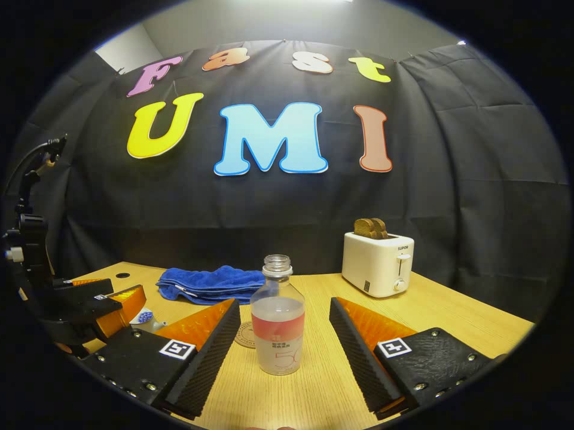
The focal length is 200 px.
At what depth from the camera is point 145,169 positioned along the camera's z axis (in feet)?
1.707

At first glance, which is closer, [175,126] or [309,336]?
[309,336]

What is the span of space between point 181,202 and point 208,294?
13.10 inches

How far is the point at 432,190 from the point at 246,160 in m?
0.686

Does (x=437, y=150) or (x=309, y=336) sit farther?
(x=437, y=150)

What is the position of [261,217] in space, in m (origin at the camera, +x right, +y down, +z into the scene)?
(-0.073, 0.009, 0.547)

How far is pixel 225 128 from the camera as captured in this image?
53.3 centimetres

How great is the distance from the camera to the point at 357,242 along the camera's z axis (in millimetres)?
455

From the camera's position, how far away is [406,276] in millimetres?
363

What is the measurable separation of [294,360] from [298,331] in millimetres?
61

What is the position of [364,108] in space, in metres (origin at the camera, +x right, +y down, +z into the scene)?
(0.292, -0.457, 0.574)

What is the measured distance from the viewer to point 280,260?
180 mm

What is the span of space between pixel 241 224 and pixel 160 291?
317 mm

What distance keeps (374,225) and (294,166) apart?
29.1cm

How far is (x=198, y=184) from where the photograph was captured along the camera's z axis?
533 millimetres

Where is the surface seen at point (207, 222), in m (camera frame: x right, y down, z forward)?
(-0.237, 0.024, 0.540)

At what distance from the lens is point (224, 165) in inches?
20.90

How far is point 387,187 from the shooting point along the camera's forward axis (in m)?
0.581

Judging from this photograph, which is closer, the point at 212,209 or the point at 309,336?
the point at 309,336

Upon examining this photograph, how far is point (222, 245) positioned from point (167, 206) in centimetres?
23.6

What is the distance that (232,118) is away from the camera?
53.2 cm
